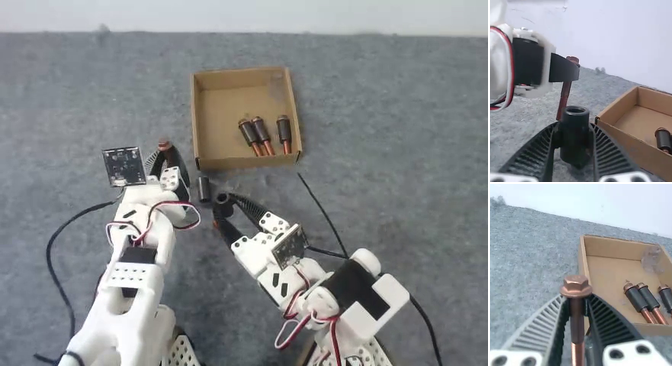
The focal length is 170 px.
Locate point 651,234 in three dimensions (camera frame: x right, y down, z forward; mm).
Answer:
(239, -140, 579)

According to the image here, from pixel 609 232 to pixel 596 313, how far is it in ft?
1.528

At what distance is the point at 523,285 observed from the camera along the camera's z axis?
0.351 meters

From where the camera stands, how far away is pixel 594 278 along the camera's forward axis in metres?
0.396

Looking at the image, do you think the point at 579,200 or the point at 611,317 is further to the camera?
the point at 579,200

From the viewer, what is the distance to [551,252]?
42.7 cm

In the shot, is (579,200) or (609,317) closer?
(609,317)

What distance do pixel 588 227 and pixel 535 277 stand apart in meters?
0.245

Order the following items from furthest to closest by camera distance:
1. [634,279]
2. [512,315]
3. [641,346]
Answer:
[634,279] > [512,315] > [641,346]

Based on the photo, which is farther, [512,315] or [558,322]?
[512,315]

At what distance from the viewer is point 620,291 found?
39.0 centimetres

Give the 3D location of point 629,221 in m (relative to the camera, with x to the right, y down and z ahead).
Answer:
(0.158, -0.175, 0.552)

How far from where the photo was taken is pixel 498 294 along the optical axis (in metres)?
0.327

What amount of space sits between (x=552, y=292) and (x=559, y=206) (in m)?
0.301

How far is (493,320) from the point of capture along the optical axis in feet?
0.967

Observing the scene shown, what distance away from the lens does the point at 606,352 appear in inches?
2.86

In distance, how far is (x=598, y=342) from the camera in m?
0.086

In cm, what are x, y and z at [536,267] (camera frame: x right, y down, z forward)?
(-9.9, -1.7, 38.7)

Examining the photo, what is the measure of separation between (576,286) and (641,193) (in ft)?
1.558

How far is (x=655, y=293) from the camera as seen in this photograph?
40.6cm

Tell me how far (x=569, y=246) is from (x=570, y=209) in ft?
0.488

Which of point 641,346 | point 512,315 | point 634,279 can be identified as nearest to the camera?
point 641,346

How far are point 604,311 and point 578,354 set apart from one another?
0.182 ft
